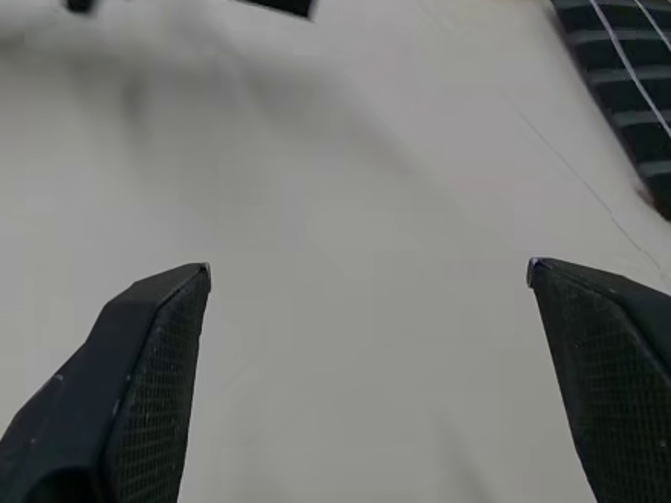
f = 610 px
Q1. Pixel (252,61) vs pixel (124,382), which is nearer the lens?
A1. Pixel (124,382)

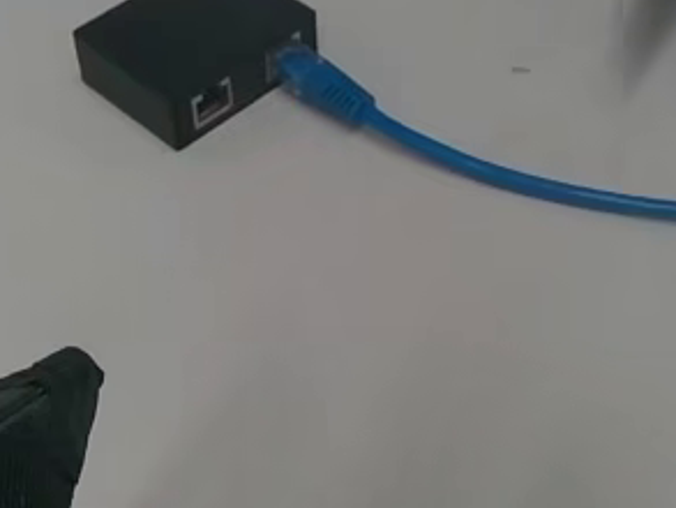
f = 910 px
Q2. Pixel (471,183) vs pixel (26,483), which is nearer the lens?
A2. Pixel (26,483)

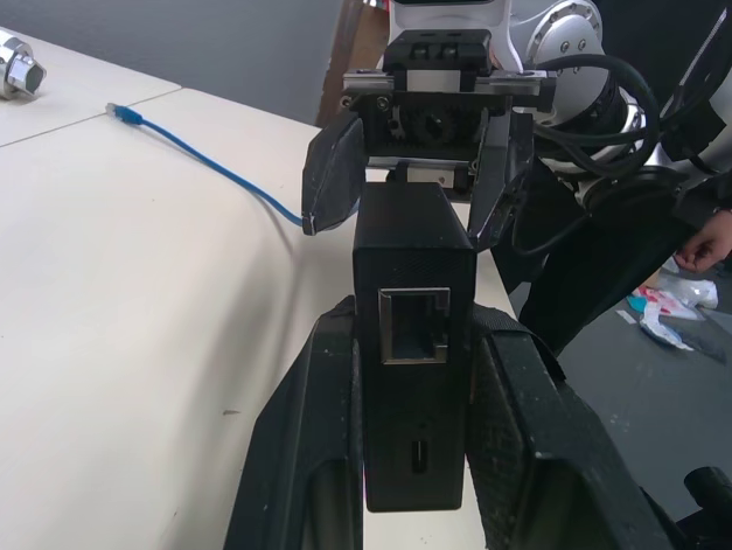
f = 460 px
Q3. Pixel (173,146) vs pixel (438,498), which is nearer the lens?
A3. Pixel (438,498)

